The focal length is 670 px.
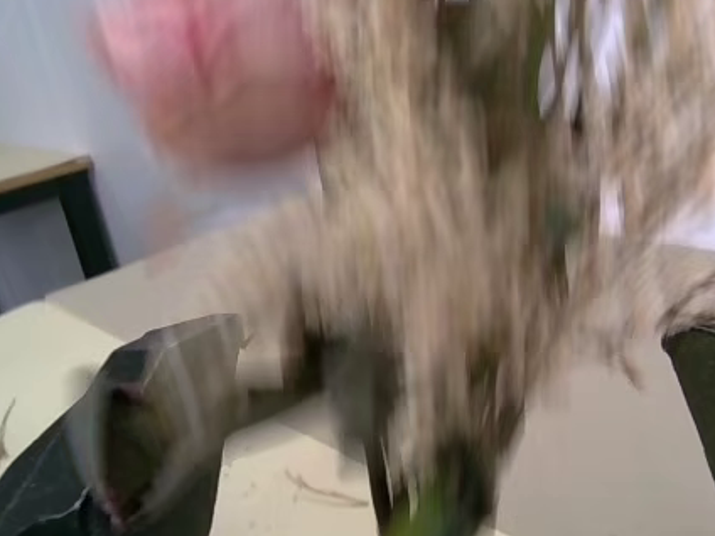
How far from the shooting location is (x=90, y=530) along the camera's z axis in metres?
0.063

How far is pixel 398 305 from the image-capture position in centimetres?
8.9

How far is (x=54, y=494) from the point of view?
6.4 centimetres

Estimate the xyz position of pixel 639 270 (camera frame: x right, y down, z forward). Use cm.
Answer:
(3.8, 0.0, 8.7)

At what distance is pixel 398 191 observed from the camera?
0.287 ft

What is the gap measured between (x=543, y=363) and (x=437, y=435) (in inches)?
0.71

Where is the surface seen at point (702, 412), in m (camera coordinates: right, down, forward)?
(0.050, 0.021, 0.093)

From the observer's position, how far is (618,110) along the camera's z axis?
8.3 centimetres

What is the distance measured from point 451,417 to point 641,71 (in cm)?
5.1

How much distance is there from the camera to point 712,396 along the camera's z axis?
0.291 feet

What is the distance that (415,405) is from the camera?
0.089 metres

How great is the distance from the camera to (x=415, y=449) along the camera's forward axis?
0.300 feet

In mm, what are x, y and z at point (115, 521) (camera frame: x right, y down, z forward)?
(-23, 25, 66)

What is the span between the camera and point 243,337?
9.5 centimetres
